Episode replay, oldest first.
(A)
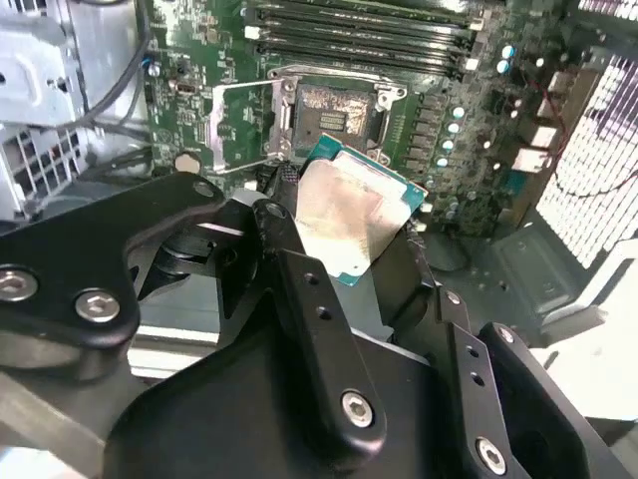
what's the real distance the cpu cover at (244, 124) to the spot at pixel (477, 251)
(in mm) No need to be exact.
221 millimeters
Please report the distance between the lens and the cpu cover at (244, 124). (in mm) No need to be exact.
309 millimeters
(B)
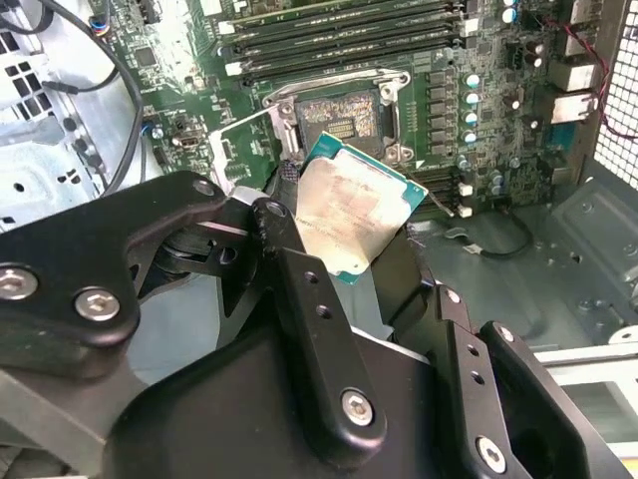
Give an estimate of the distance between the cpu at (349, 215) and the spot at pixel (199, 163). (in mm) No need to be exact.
197 millimeters
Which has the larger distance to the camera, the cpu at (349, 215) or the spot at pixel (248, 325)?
The cpu at (349, 215)
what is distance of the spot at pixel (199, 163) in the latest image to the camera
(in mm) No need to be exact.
306 millimeters
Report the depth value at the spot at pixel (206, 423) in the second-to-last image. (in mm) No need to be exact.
56 millimeters
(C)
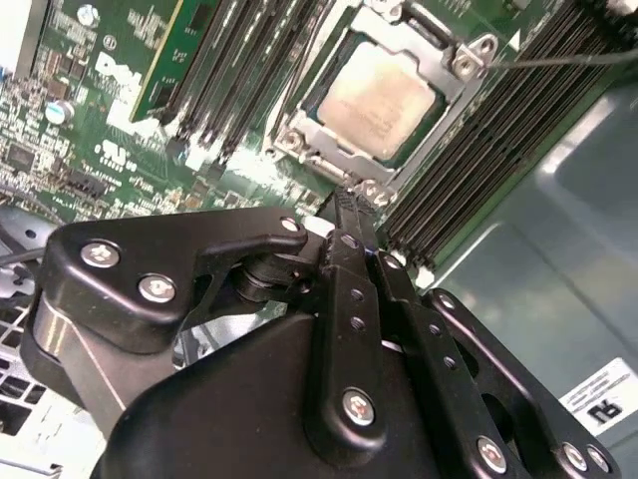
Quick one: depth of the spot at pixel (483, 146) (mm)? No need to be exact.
195 millimeters
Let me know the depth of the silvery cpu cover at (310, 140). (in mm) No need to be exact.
185 millimeters
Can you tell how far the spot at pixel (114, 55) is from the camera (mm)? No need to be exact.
169 millimeters
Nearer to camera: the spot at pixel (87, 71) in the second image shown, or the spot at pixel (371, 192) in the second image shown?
The spot at pixel (371, 192) in the second image shown
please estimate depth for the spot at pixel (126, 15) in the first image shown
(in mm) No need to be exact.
278 millimeters
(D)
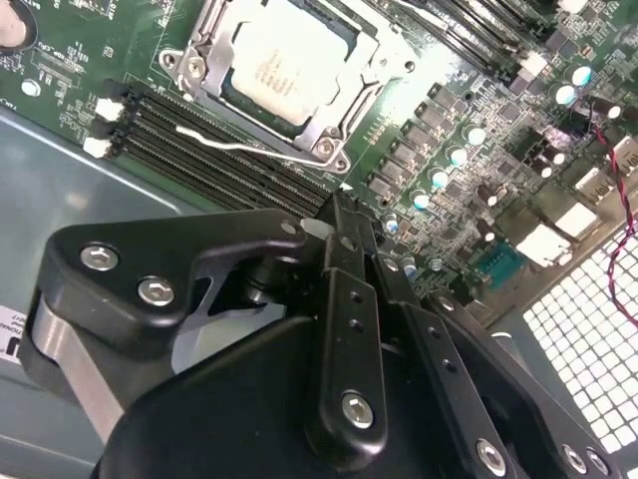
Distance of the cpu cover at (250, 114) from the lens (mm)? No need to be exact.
189 millimeters
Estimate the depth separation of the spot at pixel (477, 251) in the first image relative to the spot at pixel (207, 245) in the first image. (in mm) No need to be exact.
237 millimeters
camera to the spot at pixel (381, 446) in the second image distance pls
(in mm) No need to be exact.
60 millimeters
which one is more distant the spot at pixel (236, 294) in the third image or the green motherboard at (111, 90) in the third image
The green motherboard at (111, 90) in the third image
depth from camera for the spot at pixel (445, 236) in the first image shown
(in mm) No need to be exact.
361 millimeters
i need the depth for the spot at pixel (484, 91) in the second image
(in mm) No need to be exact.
272 millimeters
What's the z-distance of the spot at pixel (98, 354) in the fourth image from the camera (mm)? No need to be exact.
66 millimeters
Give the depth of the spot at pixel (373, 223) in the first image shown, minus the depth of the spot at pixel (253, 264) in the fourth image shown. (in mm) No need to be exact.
40 millimeters
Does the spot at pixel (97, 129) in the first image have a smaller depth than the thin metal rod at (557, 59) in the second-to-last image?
Nope
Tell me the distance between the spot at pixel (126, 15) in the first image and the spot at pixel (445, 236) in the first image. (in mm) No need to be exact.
308 millimeters
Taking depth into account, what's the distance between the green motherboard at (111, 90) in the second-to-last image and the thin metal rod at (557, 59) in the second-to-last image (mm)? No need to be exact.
201 millimeters
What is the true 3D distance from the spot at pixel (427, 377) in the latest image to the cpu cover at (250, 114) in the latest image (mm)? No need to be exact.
150 millimeters
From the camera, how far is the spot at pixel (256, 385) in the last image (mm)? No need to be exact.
66 millimeters
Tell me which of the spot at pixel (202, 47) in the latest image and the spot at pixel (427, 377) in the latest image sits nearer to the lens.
The spot at pixel (427, 377) in the latest image
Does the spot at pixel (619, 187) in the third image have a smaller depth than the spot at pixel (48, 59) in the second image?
Yep
